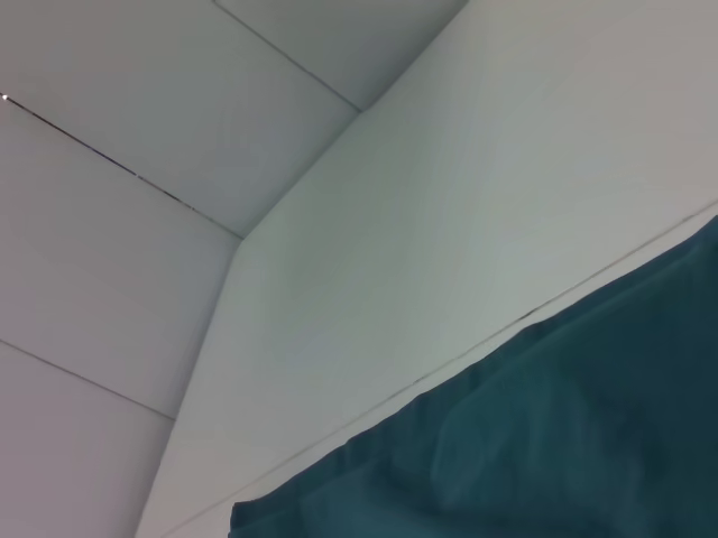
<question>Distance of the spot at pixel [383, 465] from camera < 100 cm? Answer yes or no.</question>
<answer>yes</answer>
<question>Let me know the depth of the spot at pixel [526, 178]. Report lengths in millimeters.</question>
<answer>Depth: 535 mm.</answer>
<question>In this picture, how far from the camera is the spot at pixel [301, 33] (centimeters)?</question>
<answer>Somewhere near 91.7 cm.</answer>
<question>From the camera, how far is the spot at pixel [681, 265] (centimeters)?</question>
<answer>Estimated at 35.9 cm.</answer>
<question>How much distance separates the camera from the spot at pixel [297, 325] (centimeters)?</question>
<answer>Estimated at 79.9 cm.</answer>
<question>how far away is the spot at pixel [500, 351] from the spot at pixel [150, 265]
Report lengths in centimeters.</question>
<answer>Approximately 81.1 cm.</answer>
